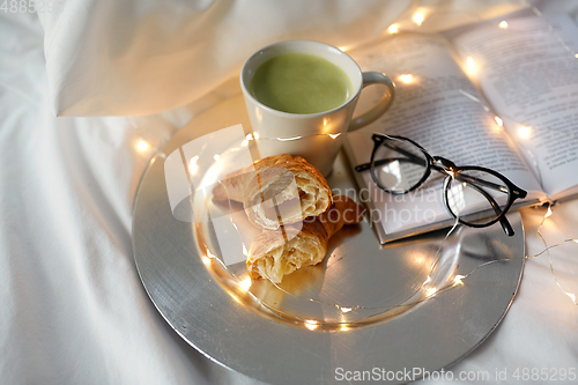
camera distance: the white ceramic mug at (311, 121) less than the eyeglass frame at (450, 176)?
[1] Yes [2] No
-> [1] Yes
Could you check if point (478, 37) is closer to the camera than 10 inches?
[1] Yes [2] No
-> [2] No
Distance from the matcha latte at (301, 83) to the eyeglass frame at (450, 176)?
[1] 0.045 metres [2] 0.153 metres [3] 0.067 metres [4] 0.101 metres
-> [2] 0.153 metres
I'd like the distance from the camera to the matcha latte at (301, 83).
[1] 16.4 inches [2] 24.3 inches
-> [1] 16.4 inches
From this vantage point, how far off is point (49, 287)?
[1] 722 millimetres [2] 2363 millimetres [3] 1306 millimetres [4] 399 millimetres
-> [4] 399 millimetres
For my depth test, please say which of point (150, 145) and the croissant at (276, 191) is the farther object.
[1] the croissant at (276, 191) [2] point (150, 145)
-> [2] point (150, 145)
